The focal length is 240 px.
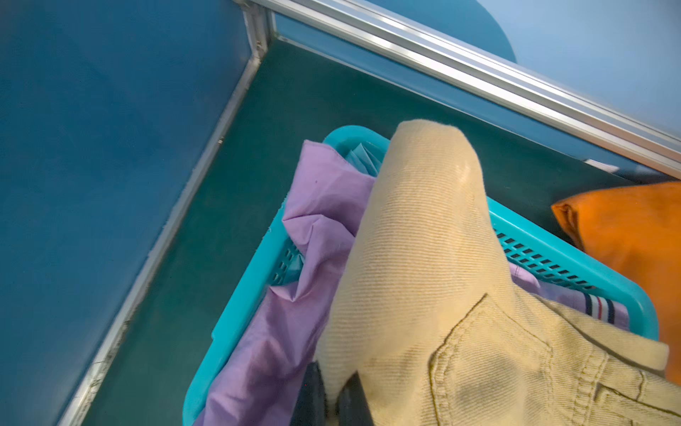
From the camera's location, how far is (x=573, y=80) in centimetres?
32.3

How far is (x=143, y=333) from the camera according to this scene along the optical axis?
26.9 centimetres

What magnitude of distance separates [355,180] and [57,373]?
33.5 centimetres

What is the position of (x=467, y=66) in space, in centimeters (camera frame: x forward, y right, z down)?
(31.5, 17.1, -18.8)

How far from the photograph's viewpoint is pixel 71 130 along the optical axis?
0.180 m

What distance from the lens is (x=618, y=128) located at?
0.314 m

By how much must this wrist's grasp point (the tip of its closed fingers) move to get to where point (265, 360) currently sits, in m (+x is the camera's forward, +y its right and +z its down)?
(0.079, -0.053, 0.047)

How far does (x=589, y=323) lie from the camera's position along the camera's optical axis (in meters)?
0.214

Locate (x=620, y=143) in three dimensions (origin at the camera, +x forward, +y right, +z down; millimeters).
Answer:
(327, 389, -96)

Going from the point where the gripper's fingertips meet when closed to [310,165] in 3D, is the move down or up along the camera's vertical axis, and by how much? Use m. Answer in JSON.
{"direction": "up", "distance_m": 0.090}

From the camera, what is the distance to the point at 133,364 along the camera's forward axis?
0.262 m

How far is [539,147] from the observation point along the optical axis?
0.373 meters

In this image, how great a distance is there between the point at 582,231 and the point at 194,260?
523 mm

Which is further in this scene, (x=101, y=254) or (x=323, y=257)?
(x=101, y=254)

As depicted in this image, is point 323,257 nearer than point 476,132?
Yes

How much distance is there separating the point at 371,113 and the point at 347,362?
0.342 m

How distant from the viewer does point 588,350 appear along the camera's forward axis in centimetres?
20.2

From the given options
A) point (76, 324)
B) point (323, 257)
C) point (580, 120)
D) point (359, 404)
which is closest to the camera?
point (359, 404)

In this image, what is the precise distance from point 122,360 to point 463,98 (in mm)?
546

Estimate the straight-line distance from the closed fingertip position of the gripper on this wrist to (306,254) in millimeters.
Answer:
105

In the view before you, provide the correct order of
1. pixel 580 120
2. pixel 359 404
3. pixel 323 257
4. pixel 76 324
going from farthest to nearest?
pixel 580 120, pixel 76 324, pixel 323 257, pixel 359 404

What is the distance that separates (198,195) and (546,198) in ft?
1.617

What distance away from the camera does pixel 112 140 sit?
21.2 centimetres

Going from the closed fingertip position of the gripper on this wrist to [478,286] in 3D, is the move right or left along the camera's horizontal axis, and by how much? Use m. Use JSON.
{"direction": "right", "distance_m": 0.092}

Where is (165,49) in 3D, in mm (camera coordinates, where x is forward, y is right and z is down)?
(238, -173, -158)

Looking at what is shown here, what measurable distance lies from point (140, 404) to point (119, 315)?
92 mm
